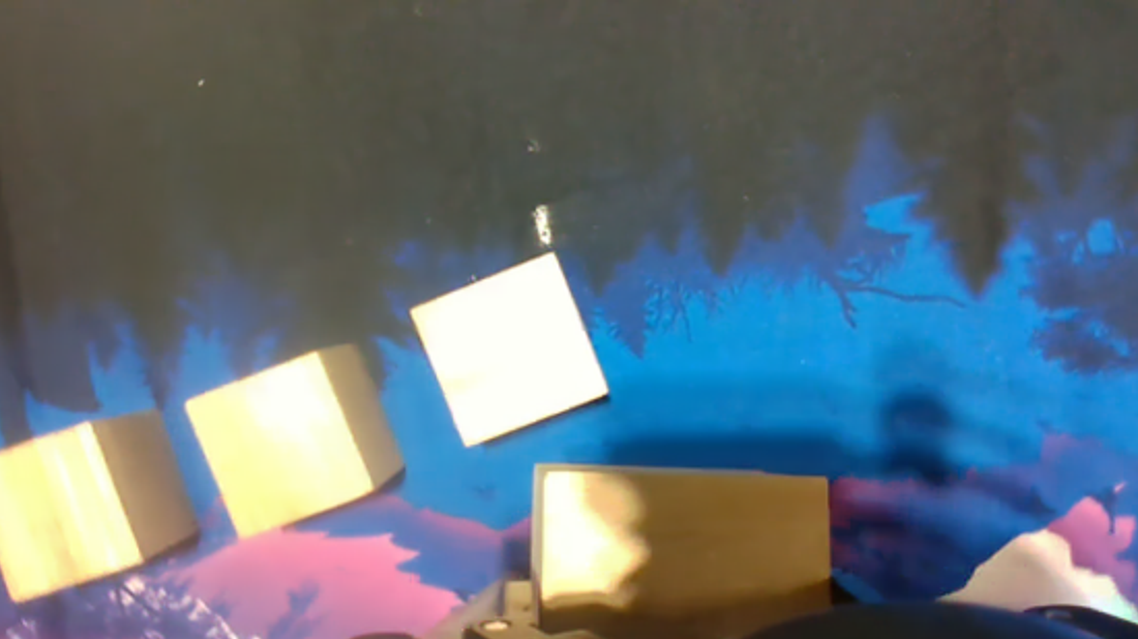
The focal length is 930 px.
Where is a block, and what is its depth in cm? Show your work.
Location: (505, 338)
Edges: (438, 379), (582, 322)
Span in pixels = √((582 − 438)² + (379 − 322)²) = 155 px
Physical span ≈ 6.0 cm
Depth = focal length × physical span / span in pixels = 930 × 6.0 / 155 = 36.0 cm
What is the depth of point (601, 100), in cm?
40.7
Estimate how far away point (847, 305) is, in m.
0.408
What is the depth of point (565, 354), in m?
0.361
